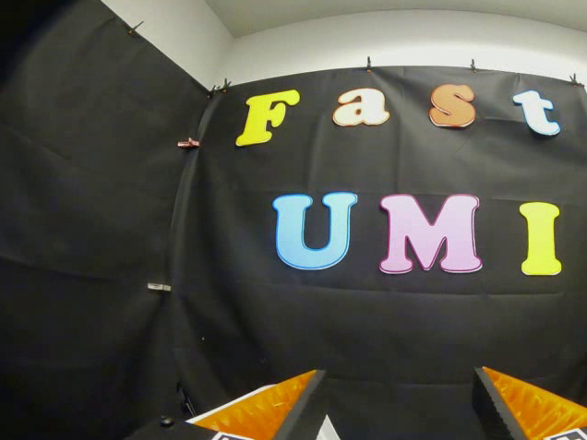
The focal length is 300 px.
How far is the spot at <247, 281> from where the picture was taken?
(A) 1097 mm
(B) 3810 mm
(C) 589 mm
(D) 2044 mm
A
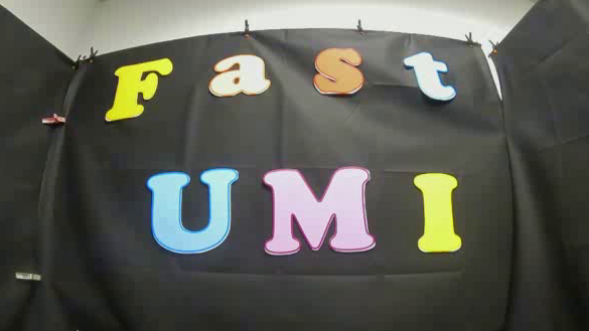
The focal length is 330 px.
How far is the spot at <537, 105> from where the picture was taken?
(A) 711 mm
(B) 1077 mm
B
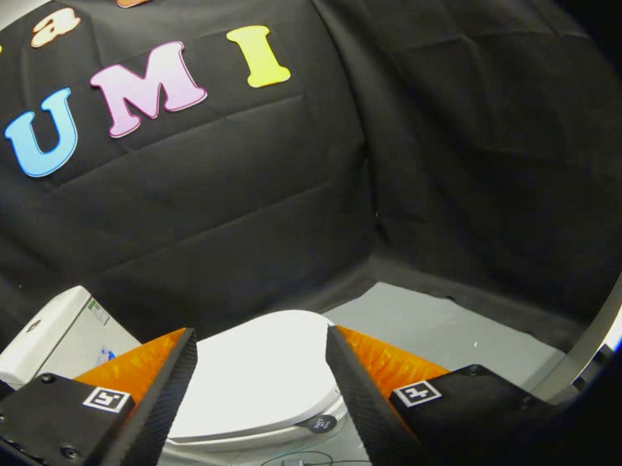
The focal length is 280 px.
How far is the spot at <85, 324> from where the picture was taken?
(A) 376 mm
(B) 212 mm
A
